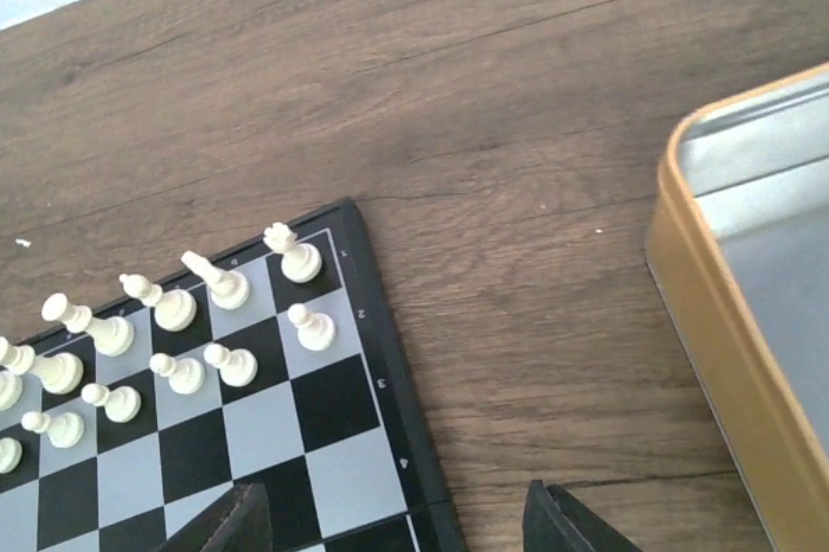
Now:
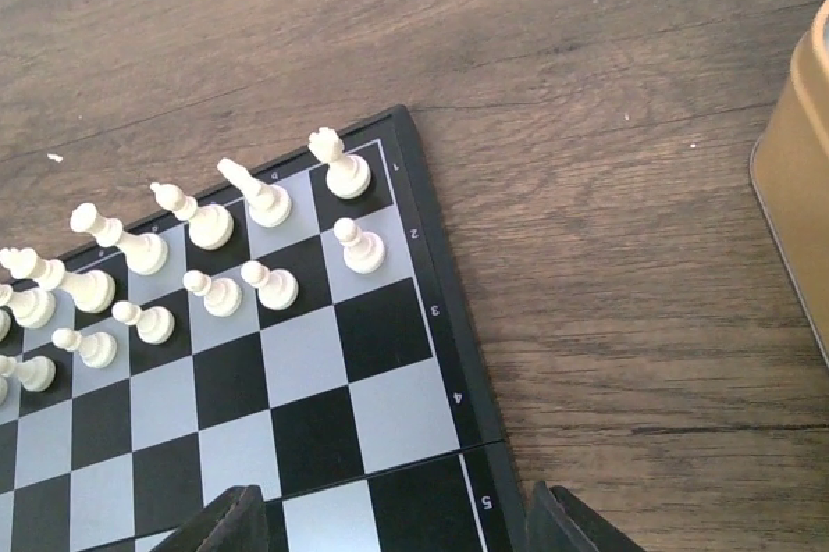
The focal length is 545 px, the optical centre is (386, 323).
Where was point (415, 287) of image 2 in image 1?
[363, 362]
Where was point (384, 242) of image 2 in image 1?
[334, 322]
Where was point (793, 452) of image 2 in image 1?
[694, 498]
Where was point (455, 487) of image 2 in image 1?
[404, 546]
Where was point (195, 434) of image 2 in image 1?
[161, 508]
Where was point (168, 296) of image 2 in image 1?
[134, 376]
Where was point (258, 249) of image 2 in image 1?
[219, 330]
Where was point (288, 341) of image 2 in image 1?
[249, 415]
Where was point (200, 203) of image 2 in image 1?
[165, 288]
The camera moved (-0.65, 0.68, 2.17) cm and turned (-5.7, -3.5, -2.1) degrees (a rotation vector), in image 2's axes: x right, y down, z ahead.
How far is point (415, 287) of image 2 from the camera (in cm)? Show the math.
Match in image 1: (363, 362)
Lens distortion: small
Without the rotation = (363, 362) rotated by (5.7, 3.5, 2.1) degrees = (396, 307)
Shift in y = 307 - 287 = 20 px
Pixels from centre = 307 - 323 = -16 px
Depth = (focal length * move down - pixels from centre * move ahead) / shift = (545 * 0.68 - (-16) * 2.17) / 20 = (370.6 - (-34.72)) / 20 = 405.32 / 20 = 20.3 cm
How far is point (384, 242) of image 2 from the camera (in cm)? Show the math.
Match in image 1: (334, 322)
Lens distortion: small
Without the rotation = (334, 322) rotated by (5.7, 3.5, 2.1) degrees = (368, 266)
Shift in y = 266 - 242 = 24 px
Pixels from centre = 266 - 323 = -57 px
Depth = (focal length * move down - pixels from centre * move ahead) / shift = (545 * 0.68 - (-57) * 2.17) / 24 = (370.6 - (-123.69)) / 24 = 494.29 / 24 = 20.6 cm
